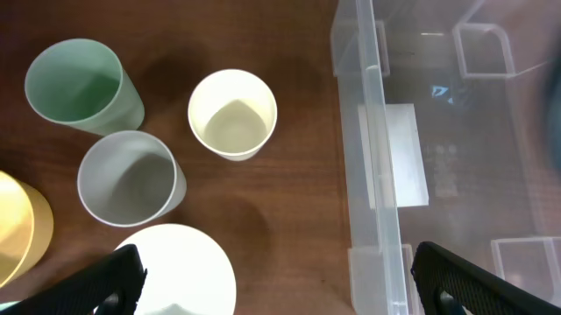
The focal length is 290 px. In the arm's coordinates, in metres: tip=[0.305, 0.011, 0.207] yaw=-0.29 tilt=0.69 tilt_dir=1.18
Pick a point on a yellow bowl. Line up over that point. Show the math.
Yellow bowl: pixel (33, 222)
Where the gripper would land: (263, 235)
Gap right in the picture ≈ -0.201 m
Gap up in the picture ≈ 0.010 m
Picture right, in the arm's axes = (cos(yaw), sin(yaw)) = (cos(-0.29), sin(-0.29)) = (0.958, -0.286)
Picture up, in the arm's axes = (-sin(yaw), cos(yaw)) = (0.286, 0.958)
Move = gap right · picture right + gap up · picture up = -0.201 · (0.958, -0.286) + 0.010 · (0.286, 0.958) = (-0.190, 0.067) m
Target = tip + move = (0.305, 0.011) + (-0.190, 0.067) = (0.115, 0.078) m
Length of the move = √((-0.190)² + 0.067²) = 0.201 m
Already lined up (within 0.02 m)? 0.201 ≥ 0.02, so no
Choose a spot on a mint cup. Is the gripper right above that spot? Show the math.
Mint cup: pixel (81, 91)
Where the gripper would land: (263, 235)
Gap right in the picture ≈ -0.190 m
Gap up in the picture ≈ 0.141 m
Picture right, in the arm's axes = (cos(yaw), sin(yaw)) = (cos(-0.29), sin(-0.29)) = (0.958, -0.286)
Picture up, in the arm's axes = (-sin(yaw), cos(yaw)) = (0.286, 0.958)
Move = gap right · picture right + gap up · picture up = -0.190 · (0.958, -0.286) + 0.141 · (0.286, 0.958) = (-0.142, 0.189) m
Target = tip + move = (0.305, 0.011) + (-0.142, 0.189) = (0.163, 0.200) m
Length of the move = √((-0.142)² + 0.189²) = 0.236 m
Lined up (within 0.02 m)? 0.236 ≥ 0.02, so no
